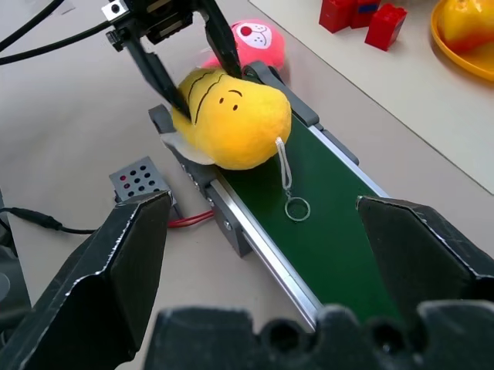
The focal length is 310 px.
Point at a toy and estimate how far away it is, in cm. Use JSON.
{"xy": [235, 122], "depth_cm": 17.4}
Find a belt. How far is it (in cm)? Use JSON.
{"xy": [324, 231], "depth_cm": 19.4}
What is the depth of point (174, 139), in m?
0.23
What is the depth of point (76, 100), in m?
0.35
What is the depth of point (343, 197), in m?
0.21
